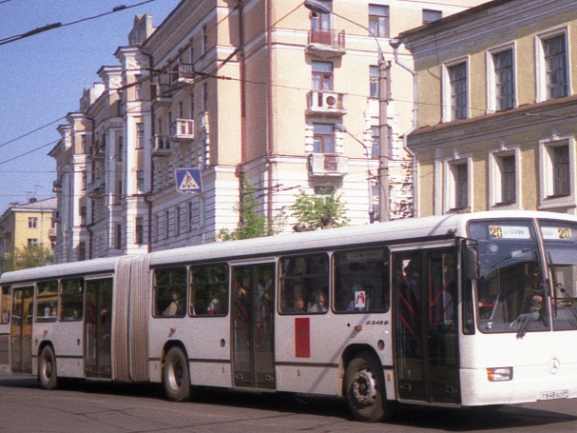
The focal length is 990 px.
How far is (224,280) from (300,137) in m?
30.3

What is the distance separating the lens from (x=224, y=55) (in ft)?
161

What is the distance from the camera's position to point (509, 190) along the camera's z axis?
97.4ft

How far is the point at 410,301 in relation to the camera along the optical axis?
13.7 m

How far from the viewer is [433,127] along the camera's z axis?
31869mm

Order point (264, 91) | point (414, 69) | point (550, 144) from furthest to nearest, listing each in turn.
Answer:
point (264, 91) → point (414, 69) → point (550, 144)

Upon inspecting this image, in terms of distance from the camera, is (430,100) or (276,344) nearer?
(276,344)

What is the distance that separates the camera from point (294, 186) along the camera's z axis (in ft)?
151

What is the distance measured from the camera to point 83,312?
2163 centimetres

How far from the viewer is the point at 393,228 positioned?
1428cm

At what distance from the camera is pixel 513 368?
41.7ft

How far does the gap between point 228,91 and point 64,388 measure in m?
28.8

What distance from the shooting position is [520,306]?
42.6 ft

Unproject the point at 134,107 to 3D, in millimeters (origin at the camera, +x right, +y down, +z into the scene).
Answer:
(-9841, -6987, 63287)

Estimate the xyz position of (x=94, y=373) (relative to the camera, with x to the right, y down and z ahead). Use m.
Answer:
(-4.12, 3.33, 21.03)

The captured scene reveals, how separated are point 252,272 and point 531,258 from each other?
17.4 ft

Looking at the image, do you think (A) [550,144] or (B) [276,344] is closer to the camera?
(B) [276,344]

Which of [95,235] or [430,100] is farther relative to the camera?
[95,235]

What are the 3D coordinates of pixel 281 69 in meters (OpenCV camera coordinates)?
(-0.32, -6.94, 46.91)

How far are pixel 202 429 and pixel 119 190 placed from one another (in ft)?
185

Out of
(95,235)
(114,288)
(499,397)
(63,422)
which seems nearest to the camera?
(499,397)

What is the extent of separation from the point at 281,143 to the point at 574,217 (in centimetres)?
3300

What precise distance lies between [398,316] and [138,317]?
7.67 meters
